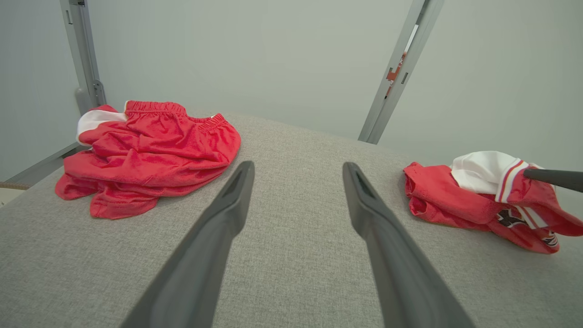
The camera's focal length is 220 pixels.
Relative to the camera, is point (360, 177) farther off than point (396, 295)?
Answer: Yes.
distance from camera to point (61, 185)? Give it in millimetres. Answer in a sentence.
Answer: Its depth is about 221 mm.
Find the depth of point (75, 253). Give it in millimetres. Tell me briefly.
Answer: 176 mm, roughly.
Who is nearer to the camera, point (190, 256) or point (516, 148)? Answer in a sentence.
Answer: It's point (190, 256).
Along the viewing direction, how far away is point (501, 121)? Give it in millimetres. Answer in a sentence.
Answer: I'd say 707 mm.
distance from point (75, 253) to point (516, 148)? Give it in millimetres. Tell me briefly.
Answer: approx 1128 mm
